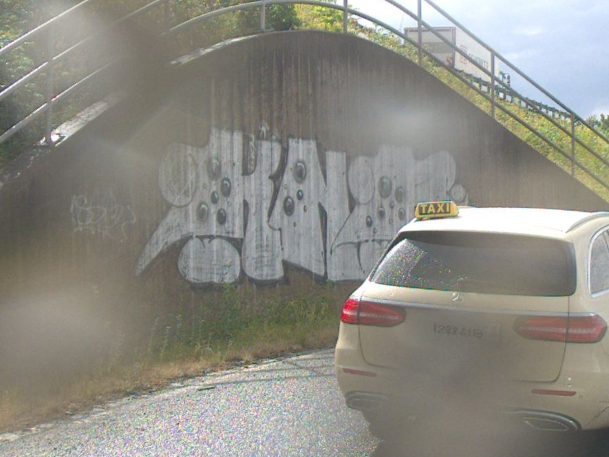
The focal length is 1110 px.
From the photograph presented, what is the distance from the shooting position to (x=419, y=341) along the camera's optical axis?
6.43 m

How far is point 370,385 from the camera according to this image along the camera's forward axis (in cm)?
655

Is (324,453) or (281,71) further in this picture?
(281,71)

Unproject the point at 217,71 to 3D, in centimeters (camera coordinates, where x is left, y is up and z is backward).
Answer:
(107, 183, -1368)

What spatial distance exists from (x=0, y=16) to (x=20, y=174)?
12.2 feet

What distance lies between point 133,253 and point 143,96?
68.0 inches

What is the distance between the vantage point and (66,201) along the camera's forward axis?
37.6 ft

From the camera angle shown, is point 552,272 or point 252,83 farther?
point 252,83

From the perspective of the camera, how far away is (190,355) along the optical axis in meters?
10.5

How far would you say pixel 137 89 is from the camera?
41.7 ft

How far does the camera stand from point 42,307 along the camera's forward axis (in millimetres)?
10794

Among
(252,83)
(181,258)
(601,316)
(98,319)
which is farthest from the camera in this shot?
(252,83)

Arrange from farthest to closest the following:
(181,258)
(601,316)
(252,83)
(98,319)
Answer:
1. (252,83)
2. (181,258)
3. (98,319)
4. (601,316)

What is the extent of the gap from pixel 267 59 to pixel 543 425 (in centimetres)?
917

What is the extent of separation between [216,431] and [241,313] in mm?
5633

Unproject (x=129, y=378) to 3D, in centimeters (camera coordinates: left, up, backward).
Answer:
(145, -118, -926)

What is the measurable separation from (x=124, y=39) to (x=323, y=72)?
285cm

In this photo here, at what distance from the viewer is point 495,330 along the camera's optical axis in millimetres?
6292

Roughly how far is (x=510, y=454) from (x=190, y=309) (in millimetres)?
6850

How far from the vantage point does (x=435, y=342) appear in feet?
21.2

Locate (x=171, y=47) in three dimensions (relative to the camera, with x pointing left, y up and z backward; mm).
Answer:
(1596, 2078, -13414)

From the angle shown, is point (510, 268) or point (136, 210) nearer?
point (510, 268)

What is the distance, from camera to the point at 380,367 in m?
6.57
